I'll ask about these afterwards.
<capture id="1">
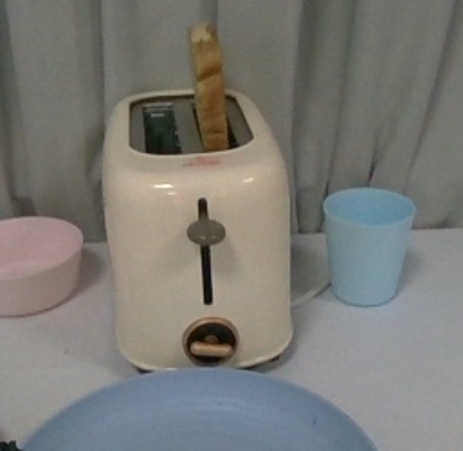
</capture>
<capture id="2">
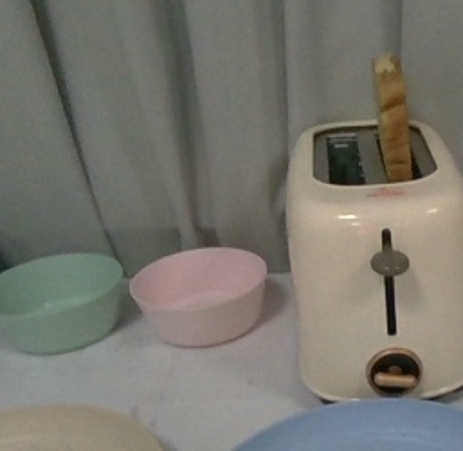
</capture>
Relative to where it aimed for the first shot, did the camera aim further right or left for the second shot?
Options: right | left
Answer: left
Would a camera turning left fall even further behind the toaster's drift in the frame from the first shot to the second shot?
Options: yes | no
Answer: yes
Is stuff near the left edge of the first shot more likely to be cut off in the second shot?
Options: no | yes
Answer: no
